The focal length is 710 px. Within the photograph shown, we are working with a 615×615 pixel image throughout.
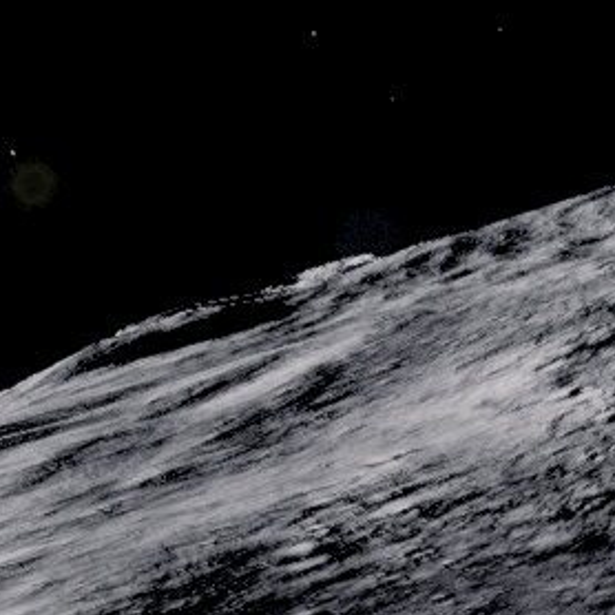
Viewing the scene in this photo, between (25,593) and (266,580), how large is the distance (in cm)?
758

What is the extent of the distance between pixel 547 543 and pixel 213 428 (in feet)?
103

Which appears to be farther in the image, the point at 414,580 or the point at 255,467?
the point at 255,467

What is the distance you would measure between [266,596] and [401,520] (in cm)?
519

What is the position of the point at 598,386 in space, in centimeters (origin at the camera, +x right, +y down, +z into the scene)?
(1140, 296, 3248)

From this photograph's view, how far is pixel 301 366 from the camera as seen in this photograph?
63.8 m

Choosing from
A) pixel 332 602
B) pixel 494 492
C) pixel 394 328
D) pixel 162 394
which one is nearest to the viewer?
pixel 332 602

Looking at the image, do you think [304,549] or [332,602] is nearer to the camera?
[332,602]

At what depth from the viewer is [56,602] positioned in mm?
19639

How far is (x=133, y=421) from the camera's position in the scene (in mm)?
63263

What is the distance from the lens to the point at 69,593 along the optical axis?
20.2 m

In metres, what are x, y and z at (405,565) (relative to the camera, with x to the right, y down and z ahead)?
(2.06, 5.98, 18.50)

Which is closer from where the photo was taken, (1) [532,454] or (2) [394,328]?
(1) [532,454]

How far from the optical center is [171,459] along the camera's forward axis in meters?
40.8

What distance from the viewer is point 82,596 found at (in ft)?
65.2

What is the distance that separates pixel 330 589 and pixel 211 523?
27.3 feet

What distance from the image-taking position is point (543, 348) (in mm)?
44367

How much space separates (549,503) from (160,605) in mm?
10443

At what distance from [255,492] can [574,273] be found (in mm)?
51002

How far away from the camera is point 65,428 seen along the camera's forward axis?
231ft

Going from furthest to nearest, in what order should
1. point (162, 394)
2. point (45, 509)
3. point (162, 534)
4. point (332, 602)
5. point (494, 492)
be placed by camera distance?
point (162, 394) > point (45, 509) > point (162, 534) > point (494, 492) > point (332, 602)

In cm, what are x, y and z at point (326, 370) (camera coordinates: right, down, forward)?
(86, 464, 5663)

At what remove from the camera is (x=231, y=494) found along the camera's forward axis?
28.8 metres
